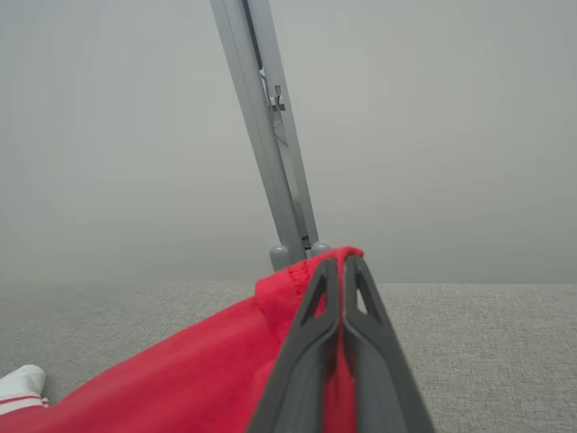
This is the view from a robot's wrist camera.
Input: what is distance of the spot at pixel 460,257 to the camera
Answer in a sentence.
Output: Along the camera's viewing axis, the spot at pixel 460,257 is 55.1cm out.
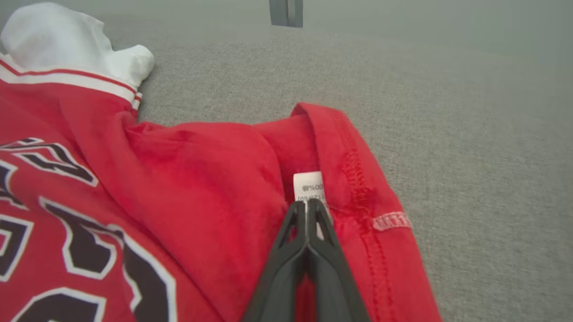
Input: what is distance of the spot at pixel 143,131 to the camera
Answer in a sentence.
Output: Along the camera's viewing axis, the spot at pixel 143,131 is 13.2cm out.
